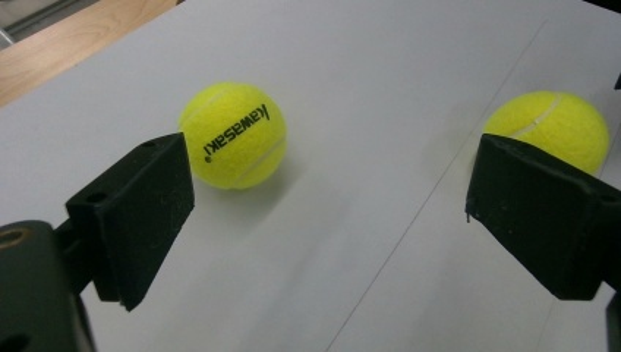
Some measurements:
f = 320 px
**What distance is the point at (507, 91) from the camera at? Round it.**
Its depth is about 11 inches.

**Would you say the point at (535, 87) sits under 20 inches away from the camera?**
yes

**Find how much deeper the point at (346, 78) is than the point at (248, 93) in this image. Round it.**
4 inches more distance.

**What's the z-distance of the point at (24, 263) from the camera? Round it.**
I'd say 2 inches.

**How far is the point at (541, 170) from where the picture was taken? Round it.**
I'd say 3 inches.

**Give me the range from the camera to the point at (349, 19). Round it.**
It's roughly 12 inches from the lens.

